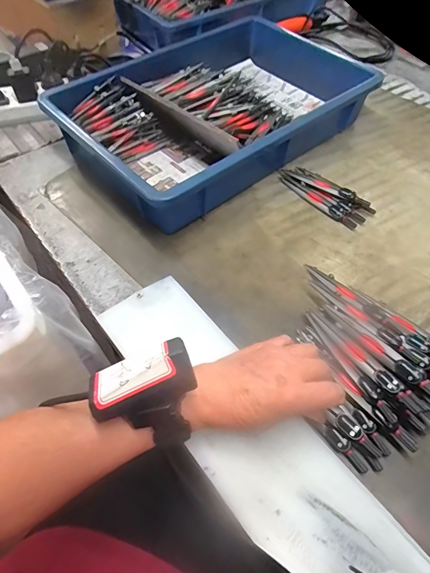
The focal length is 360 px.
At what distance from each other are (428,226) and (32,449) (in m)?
0.50

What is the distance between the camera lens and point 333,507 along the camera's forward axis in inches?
11.34

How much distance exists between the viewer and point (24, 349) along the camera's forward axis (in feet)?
0.93

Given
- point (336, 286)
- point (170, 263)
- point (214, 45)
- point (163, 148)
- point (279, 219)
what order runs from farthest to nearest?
point (214, 45) → point (163, 148) → point (279, 219) → point (170, 263) → point (336, 286)

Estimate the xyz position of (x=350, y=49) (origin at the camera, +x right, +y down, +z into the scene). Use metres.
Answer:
(0.281, -0.492, 0.757)

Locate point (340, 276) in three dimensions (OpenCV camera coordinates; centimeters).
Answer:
(14.6, -1.1, 42.5)

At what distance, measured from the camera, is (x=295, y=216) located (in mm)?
487

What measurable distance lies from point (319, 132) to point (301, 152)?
36 millimetres

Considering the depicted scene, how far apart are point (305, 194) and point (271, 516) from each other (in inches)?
15.22

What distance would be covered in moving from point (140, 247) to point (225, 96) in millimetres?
265

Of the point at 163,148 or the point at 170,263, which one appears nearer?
the point at 170,263

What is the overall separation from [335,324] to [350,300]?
3.5 centimetres

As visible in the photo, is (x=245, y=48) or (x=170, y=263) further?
(x=245, y=48)

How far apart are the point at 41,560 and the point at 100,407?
17.9 centimetres

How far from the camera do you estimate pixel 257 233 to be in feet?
1.53

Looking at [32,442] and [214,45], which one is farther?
[214,45]

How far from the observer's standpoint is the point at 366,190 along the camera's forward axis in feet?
1.70

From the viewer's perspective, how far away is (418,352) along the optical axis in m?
0.34

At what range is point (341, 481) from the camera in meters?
0.30

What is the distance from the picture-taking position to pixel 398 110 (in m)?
0.63

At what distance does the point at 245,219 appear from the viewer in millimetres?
478

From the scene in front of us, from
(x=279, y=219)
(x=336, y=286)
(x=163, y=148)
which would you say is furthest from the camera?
(x=163, y=148)

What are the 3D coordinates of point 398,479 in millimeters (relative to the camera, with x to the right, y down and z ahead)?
(153, 161, 303)
